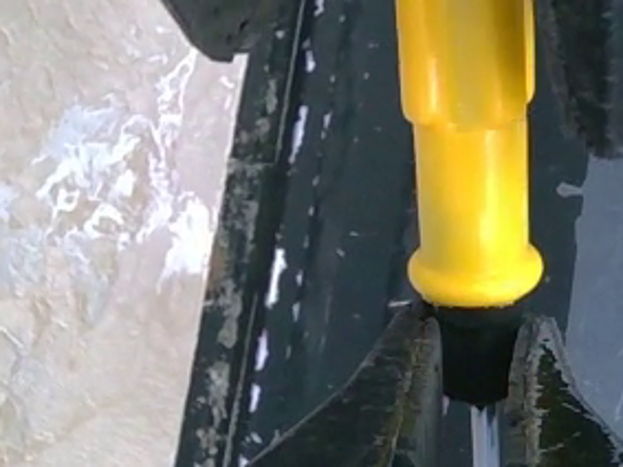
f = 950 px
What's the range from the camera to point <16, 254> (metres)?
0.276 meters.
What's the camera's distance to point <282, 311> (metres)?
0.303 meters.
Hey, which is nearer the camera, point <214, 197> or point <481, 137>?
Point <481, 137>.
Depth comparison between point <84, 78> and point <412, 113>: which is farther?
Point <84, 78>.
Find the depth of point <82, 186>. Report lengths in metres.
0.281 meters.
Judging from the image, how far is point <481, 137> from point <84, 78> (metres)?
0.184 meters.
